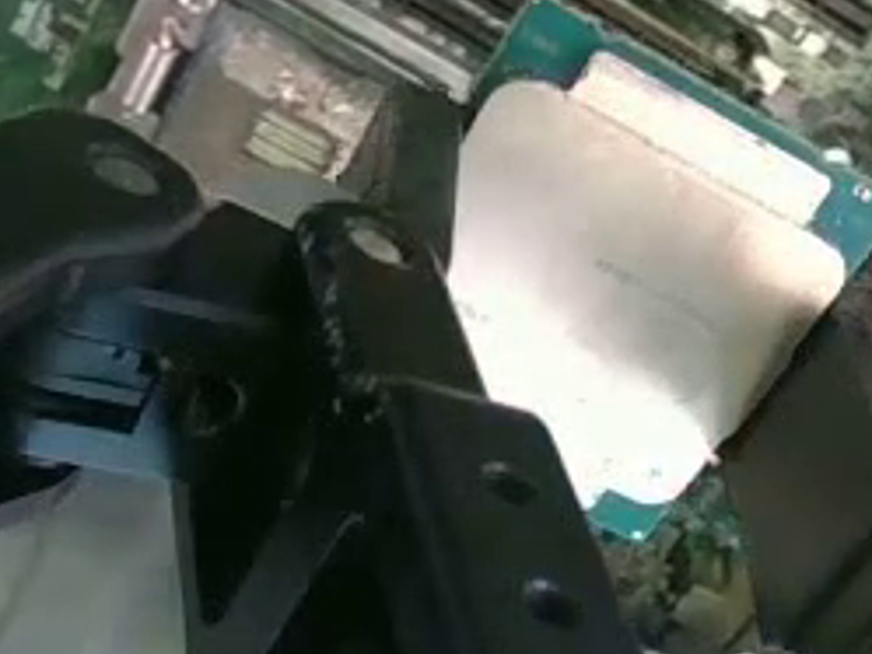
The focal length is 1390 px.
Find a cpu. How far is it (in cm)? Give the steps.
Position in the image: (639, 292)
Edge pixels: (464, 142), (771, 380)
Size in the image = √((771 − 464)² + (380 − 142)²) = 388 px
True size ≈ 4.2 cm
Depth = focal length × true size / size in the image = 1390 × 4.2 / 388 = 15.0 cm
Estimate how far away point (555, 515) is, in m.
0.086
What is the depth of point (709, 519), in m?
0.390
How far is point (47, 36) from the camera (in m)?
0.324
